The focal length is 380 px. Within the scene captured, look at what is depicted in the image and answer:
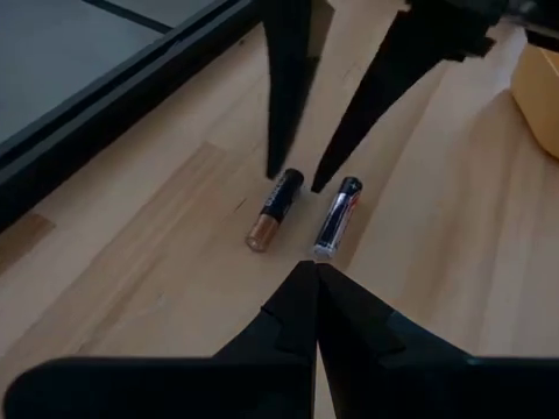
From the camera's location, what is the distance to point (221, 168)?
0.604ft

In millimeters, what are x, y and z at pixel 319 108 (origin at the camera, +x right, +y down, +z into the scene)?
(23, -58, 217)

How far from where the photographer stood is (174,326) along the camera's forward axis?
0.450ft

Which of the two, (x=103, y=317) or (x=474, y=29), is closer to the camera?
(x=474, y=29)

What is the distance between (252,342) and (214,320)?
0.272 ft

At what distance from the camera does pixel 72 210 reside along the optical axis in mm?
163

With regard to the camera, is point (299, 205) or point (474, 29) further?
point (299, 205)

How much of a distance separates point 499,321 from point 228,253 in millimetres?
112

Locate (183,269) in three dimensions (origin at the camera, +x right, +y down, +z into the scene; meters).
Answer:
(-0.038, 0.024, 0.151)

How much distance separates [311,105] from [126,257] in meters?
0.13

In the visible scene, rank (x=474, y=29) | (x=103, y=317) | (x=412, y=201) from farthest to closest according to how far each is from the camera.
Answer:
(x=412, y=201) > (x=103, y=317) > (x=474, y=29)

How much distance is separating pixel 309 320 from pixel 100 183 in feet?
0.46

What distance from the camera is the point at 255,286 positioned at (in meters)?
0.15

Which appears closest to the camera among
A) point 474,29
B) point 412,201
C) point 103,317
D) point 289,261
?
point 474,29

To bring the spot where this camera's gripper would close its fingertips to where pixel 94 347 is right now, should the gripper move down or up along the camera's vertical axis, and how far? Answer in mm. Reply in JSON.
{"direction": "down", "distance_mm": 28}

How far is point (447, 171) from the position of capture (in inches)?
7.69

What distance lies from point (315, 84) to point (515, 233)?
0.14 metres

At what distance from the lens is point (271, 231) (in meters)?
0.16

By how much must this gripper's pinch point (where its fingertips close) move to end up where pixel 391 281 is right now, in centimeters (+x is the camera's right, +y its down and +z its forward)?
(3.7, 0.9, 4.6)

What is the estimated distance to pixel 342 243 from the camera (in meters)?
0.16

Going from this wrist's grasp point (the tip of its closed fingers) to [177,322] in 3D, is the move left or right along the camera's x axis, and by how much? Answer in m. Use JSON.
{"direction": "left", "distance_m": 0.047}

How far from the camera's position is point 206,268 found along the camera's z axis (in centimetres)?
15.2

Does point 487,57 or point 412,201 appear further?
point 487,57

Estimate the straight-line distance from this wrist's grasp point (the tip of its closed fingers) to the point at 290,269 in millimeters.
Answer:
46

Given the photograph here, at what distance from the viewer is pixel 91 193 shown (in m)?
0.17

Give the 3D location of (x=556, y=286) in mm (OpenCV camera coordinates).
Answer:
(118, 33, 160)

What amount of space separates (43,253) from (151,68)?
0.11 m
